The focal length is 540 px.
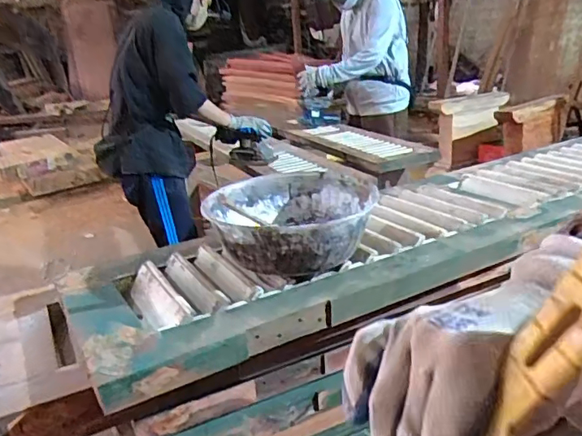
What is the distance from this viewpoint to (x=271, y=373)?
0.694m

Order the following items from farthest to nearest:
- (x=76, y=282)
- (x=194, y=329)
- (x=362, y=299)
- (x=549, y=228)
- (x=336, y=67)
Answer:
(x=336, y=67) → (x=549, y=228) → (x=76, y=282) → (x=362, y=299) → (x=194, y=329)

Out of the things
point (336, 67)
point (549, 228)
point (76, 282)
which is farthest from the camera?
point (336, 67)

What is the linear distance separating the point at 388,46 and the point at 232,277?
78.53 inches

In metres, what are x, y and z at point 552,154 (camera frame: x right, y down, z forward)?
(0.513, -0.125, 1.059)

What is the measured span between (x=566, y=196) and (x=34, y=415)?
2.590 feet

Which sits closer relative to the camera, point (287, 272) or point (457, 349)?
point (457, 349)

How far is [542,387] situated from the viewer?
0.230 m

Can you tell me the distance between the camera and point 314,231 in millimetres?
575

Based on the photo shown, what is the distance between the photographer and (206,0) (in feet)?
5.999

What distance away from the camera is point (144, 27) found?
4.998 feet

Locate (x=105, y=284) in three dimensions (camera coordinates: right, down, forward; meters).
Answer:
(-0.236, 0.084, 0.685)

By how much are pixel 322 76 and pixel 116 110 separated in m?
0.973

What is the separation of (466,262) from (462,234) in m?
0.063

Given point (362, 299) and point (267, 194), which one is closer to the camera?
point (362, 299)

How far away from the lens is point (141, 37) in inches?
60.94

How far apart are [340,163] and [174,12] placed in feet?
2.398

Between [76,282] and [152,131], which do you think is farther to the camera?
[152,131]

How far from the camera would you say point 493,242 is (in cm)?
71.4

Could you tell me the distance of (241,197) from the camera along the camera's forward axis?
2.390ft

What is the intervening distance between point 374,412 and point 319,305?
0.302 meters

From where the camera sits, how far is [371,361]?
0.301 m

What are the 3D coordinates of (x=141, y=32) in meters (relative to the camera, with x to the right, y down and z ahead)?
(-0.424, -0.528, 1.532)
